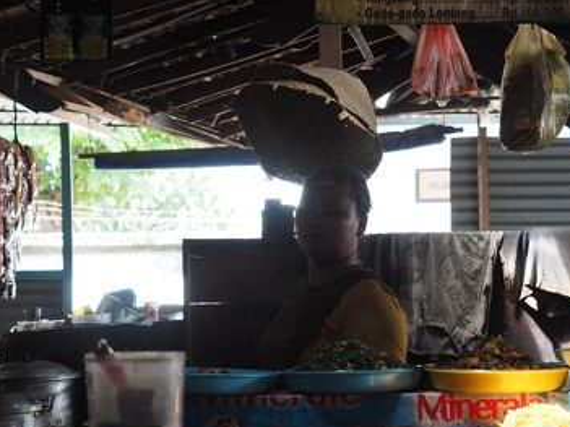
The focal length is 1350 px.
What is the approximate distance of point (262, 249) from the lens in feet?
30.3

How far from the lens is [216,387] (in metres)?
5.45

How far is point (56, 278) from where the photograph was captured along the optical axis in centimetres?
1599

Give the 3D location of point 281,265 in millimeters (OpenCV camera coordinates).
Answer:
(-22, 354, 9190)

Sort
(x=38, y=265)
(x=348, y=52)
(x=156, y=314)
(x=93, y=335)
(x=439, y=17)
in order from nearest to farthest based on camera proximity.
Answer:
(x=439, y=17) → (x=93, y=335) → (x=348, y=52) → (x=156, y=314) → (x=38, y=265)

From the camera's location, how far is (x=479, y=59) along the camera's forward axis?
31.4 feet

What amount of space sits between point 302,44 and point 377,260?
2.23 meters

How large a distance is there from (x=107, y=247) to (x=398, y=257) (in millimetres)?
12489

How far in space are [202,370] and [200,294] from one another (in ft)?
12.2

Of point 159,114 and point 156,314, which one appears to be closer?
point 159,114

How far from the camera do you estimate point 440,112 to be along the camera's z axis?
13954 millimetres

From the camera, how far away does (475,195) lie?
45.6 ft

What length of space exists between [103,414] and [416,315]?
7.85 meters

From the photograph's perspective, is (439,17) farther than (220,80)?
No

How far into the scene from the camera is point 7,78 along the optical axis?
962 centimetres

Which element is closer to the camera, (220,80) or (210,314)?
(210,314)

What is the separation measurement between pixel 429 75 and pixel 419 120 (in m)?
9.33

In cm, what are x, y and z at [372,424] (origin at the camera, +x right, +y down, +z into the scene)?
(35, 85, 540)

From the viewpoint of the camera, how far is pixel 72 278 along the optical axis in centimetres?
1600

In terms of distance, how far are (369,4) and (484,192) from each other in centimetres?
820

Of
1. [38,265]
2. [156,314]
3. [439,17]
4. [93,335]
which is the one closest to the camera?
[439,17]

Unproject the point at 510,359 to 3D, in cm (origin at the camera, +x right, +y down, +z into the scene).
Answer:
(93, 60, 548)

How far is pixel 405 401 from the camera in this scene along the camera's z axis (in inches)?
212
